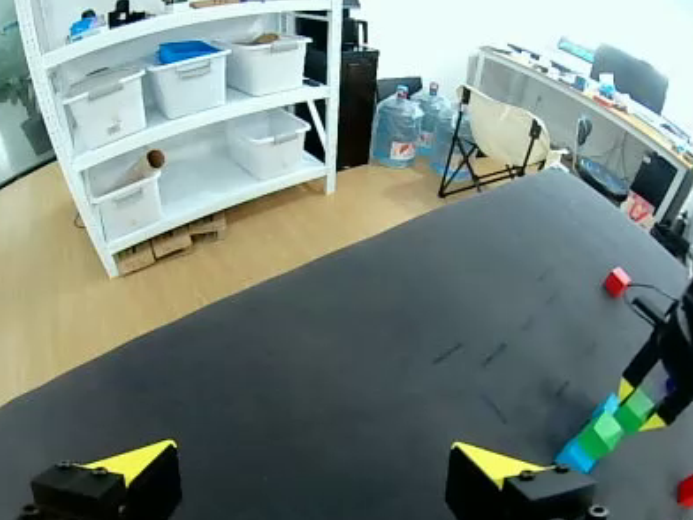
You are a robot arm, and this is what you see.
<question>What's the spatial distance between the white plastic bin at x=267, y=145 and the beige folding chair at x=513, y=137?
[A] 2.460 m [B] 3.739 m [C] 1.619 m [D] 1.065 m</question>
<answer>[D]</answer>
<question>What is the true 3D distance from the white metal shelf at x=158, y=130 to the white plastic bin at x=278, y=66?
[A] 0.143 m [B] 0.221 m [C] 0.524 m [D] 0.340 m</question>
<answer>[C]</answer>
